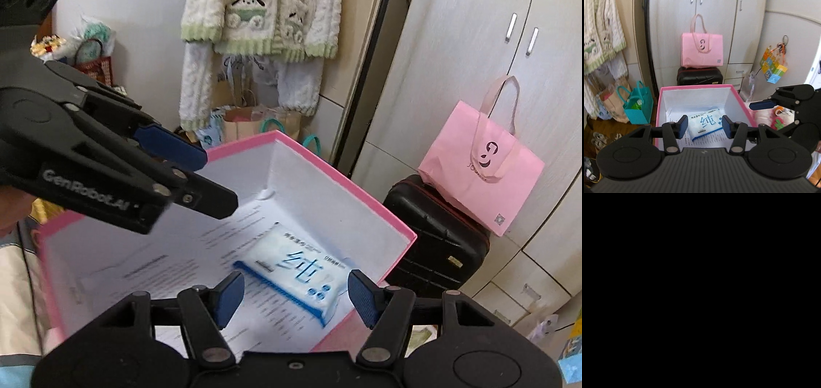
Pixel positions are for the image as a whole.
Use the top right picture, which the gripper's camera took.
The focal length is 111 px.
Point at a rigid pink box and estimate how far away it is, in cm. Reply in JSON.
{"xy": [695, 87], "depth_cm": 29.9}
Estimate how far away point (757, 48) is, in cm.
103.8
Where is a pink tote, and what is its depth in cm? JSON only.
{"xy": [702, 50], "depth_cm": 78.5}
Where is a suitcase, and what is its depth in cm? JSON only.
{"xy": [700, 76], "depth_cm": 81.5}
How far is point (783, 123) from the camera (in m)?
0.29
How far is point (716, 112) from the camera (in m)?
0.35
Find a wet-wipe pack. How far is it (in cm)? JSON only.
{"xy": [704, 124], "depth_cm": 31.2}
